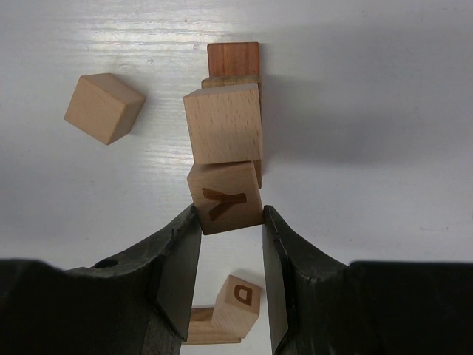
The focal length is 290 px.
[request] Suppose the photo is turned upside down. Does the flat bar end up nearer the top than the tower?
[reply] Yes
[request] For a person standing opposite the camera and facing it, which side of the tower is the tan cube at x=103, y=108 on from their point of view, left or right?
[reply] Right
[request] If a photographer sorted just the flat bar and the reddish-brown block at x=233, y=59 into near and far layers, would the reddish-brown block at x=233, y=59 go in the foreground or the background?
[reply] The foreground
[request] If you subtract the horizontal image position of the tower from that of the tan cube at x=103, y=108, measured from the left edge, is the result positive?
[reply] No
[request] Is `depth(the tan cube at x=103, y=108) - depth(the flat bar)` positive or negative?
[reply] Negative
